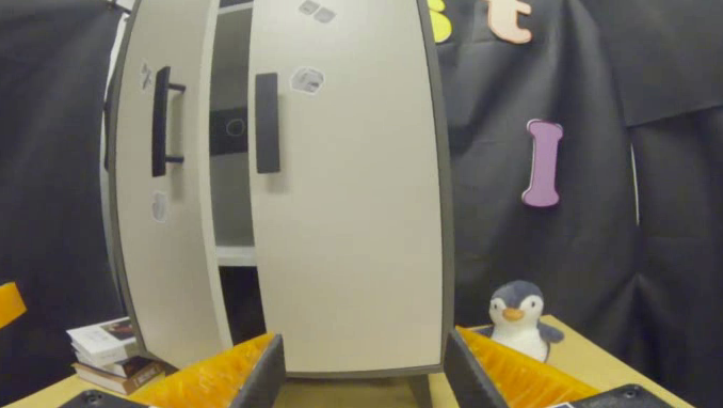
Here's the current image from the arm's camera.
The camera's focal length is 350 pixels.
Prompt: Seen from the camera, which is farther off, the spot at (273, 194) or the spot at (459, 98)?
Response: spot at (459, 98)

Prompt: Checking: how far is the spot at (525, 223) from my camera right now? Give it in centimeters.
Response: 96.8

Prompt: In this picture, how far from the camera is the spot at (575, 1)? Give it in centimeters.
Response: 86.2

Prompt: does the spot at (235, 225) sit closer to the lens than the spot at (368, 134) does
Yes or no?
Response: No.

